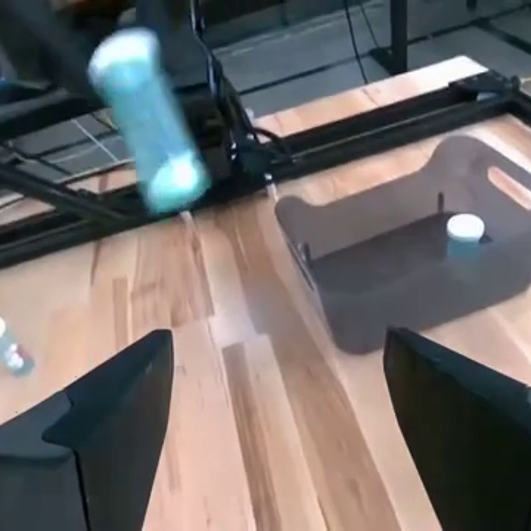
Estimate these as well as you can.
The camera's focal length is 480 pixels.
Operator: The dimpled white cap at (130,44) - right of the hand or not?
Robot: No
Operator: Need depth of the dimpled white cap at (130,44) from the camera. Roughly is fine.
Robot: Approximately 0.16 metres
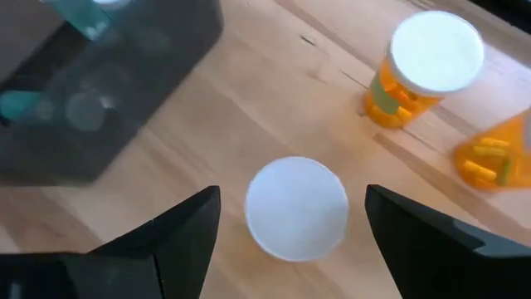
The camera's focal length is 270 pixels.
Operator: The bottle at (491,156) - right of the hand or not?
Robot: Yes
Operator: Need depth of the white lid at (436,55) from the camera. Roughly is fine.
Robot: Approximately 0.13 metres
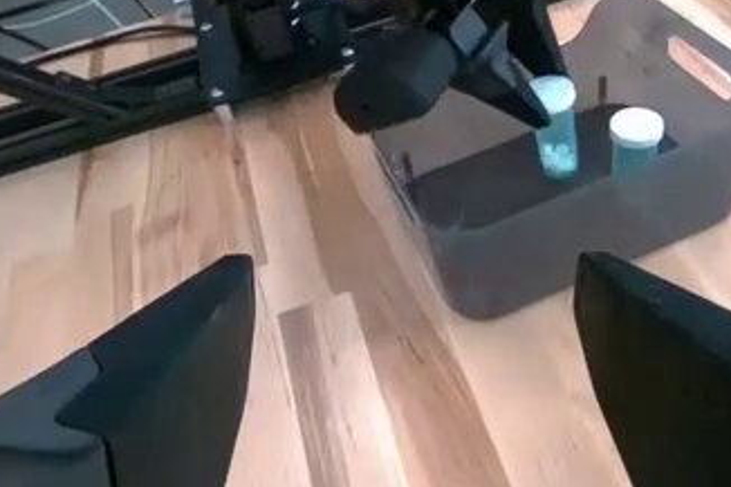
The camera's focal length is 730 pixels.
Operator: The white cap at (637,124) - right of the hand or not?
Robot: Yes
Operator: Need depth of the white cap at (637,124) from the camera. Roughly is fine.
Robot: Approximately 0.38 metres
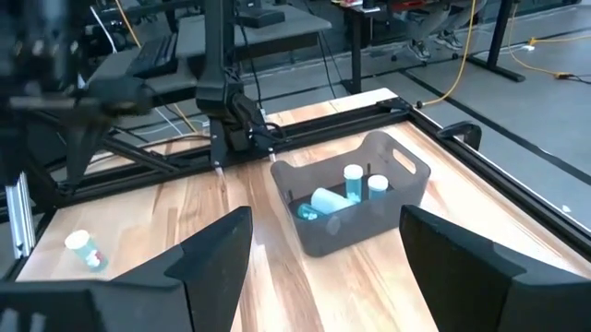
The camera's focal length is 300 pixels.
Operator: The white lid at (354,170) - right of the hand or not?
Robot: Yes
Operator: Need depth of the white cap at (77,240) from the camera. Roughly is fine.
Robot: Approximately 0.39 metres
